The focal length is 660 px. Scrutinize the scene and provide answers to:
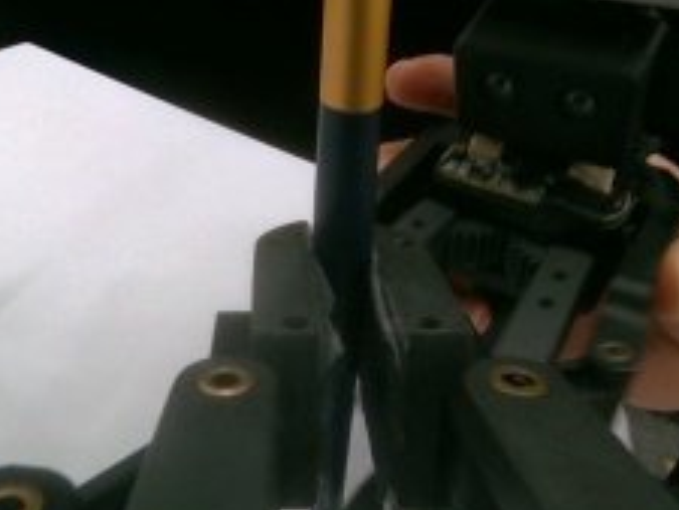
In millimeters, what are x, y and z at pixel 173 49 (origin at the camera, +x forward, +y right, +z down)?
(927, -243, -299)

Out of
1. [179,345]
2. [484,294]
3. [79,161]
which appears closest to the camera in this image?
[484,294]

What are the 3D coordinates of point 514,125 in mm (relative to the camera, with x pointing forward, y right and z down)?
(159, 41, -31)

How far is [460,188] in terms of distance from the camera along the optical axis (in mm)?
168

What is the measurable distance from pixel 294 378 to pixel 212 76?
90.0 cm

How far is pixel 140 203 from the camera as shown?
15.08 inches

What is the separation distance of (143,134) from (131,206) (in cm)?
10.1

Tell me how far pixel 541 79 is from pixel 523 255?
1.62 inches

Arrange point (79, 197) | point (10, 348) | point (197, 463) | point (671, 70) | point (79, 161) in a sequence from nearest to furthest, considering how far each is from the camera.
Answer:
point (197, 463), point (671, 70), point (10, 348), point (79, 197), point (79, 161)

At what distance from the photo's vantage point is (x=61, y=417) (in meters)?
0.243

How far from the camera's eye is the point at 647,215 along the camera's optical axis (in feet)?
0.528

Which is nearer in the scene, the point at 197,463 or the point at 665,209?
the point at 197,463

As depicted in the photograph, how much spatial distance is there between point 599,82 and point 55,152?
34.7 cm

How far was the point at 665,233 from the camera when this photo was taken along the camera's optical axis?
6.13 inches

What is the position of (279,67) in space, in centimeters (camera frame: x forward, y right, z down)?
(86.4, -8.2, -24.9)

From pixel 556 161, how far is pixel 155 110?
39.5 centimetres

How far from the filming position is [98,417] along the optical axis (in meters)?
0.249

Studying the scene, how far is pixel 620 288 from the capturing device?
0.474ft

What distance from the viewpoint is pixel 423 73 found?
18.9cm

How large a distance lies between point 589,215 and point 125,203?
28.9 centimetres

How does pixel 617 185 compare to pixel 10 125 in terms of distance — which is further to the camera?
pixel 10 125

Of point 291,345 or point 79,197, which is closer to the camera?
point 291,345

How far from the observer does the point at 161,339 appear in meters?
0.297
